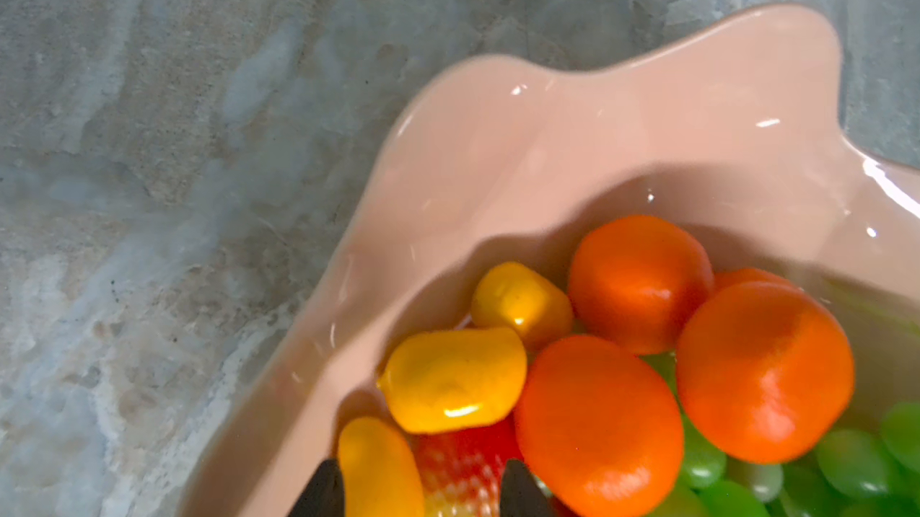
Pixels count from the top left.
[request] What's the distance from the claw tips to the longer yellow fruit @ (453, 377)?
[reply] Estimated at 3.4 centimeters.
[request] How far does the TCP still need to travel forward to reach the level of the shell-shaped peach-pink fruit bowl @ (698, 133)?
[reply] Something like 7.7 centimeters.
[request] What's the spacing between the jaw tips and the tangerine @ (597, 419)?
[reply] approx 5.3 centimeters
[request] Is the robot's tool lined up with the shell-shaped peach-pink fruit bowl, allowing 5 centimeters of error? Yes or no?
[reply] no
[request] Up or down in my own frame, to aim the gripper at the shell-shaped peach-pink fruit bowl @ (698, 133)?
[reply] Go up.
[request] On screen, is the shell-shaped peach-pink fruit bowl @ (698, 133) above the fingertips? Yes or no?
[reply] Yes.
